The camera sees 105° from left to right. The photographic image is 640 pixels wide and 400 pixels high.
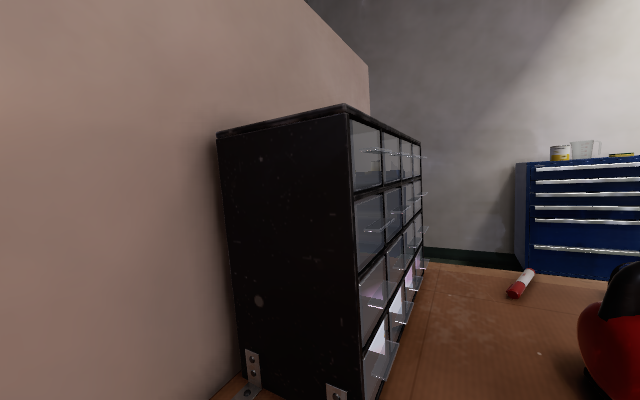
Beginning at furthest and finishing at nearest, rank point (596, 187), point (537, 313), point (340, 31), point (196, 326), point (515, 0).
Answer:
point (340, 31) → point (515, 0) → point (596, 187) → point (537, 313) → point (196, 326)

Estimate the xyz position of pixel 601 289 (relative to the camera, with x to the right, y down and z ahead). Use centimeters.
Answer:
(51.4, 16.3, 44.7)

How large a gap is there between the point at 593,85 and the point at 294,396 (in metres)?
2.950

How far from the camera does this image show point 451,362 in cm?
30.6

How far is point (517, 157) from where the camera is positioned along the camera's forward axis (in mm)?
2209

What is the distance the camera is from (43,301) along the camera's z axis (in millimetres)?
172

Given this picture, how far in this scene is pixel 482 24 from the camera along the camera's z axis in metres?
2.215

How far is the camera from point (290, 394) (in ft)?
0.868

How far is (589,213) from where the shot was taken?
5.545ft

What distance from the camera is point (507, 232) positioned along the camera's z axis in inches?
91.19

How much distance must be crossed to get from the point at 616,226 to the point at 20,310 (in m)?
2.630

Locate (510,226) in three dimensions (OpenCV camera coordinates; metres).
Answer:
(1.789, 0.249, 2.299)

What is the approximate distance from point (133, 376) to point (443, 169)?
2.754 metres

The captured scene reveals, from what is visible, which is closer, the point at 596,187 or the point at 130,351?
the point at 130,351

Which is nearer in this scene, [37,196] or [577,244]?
[37,196]

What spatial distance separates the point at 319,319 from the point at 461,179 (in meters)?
2.652

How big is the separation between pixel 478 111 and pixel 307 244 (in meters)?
2.717

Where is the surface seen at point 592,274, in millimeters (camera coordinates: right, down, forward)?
(1916, 524, 1721)

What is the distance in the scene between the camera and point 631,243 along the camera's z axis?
1.609 meters

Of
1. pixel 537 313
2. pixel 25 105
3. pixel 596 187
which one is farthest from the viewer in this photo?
pixel 596 187

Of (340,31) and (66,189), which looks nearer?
(66,189)

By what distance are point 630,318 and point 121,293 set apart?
44.6cm

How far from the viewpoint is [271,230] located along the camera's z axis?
248mm
